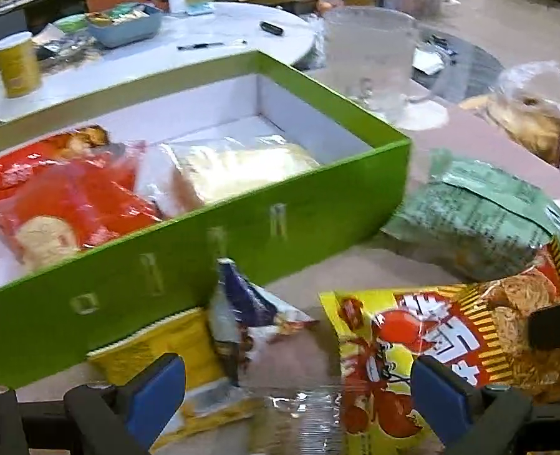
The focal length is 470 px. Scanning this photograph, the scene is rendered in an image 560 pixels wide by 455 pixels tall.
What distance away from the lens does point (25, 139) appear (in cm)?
33.8

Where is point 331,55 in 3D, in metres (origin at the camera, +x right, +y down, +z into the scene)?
(0.044, -0.151, 0.387)

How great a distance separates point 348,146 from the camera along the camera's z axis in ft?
1.085

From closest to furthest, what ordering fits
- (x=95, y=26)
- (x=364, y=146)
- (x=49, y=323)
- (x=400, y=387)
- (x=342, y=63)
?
(x=400, y=387) → (x=49, y=323) → (x=364, y=146) → (x=342, y=63) → (x=95, y=26)

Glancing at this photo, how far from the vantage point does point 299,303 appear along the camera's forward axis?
26.4 centimetres

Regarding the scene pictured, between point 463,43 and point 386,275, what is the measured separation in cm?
113.7

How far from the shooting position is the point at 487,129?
1.371 ft

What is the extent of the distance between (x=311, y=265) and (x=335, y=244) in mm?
20

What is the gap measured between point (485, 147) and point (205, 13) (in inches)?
38.10

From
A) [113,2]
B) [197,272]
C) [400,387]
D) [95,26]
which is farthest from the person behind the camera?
[113,2]

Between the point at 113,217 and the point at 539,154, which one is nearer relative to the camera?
the point at 113,217

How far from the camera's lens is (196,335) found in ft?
0.759

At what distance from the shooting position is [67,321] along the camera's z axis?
0.703 ft

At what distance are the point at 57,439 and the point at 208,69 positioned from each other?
364 mm

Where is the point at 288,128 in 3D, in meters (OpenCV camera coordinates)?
(0.007, -0.086, 0.403)

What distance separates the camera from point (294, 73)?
364 mm

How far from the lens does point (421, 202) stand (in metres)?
0.268

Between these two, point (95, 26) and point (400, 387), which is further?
point (95, 26)

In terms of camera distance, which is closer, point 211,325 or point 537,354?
point 537,354

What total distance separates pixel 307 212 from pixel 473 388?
0.168 metres

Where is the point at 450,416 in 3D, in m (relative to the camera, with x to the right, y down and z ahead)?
(0.042, 0.046, 0.103)

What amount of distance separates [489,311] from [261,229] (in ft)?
0.405

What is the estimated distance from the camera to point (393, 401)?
173 mm
